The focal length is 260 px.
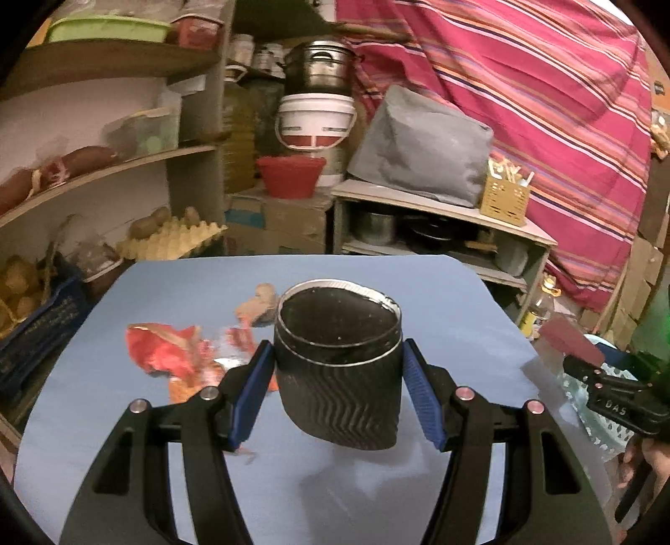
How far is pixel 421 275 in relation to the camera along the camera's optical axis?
472 mm

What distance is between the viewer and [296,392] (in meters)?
0.103

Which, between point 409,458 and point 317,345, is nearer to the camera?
point 317,345

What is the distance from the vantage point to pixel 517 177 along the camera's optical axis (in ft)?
2.160

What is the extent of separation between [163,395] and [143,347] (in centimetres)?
5.8

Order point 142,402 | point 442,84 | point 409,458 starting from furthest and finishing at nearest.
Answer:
1. point 442,84
2. point 409,458
3. point 142,402

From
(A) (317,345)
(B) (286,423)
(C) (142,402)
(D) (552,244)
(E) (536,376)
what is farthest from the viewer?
(D) (552,244)

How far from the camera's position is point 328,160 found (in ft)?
3.047

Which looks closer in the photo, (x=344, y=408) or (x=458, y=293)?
(x=344, y=408)

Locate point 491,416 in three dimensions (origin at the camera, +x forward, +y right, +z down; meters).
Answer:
(0.058, 0.046, 0.042)

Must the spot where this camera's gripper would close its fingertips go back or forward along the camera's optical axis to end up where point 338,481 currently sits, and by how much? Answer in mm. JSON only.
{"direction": "forward", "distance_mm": 38}

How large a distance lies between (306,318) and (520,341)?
0.371m

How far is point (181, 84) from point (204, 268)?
672mm

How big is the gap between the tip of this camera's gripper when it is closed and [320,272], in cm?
32.5

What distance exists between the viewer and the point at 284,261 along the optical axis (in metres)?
0.472

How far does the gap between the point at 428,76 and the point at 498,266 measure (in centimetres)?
84.5

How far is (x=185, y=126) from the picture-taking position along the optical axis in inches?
24.90

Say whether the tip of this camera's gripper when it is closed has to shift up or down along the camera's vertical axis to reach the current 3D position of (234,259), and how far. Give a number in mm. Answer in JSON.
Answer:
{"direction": "up", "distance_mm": 65}

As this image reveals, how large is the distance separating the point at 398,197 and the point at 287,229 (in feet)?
1.172

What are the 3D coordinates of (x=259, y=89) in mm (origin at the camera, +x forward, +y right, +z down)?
(865, -328, -799)

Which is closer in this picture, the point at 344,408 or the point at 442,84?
the point at 344,408

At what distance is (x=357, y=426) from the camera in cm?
10.0

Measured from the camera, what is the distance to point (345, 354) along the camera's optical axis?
3.68 inches

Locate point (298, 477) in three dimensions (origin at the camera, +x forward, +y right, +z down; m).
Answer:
(0.169, -0.032, 0.173)

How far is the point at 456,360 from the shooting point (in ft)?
0.963

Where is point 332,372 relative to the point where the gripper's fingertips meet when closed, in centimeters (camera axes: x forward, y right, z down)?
(-3.8, -0.1, 0.2)

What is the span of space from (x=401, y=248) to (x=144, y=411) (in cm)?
90.5
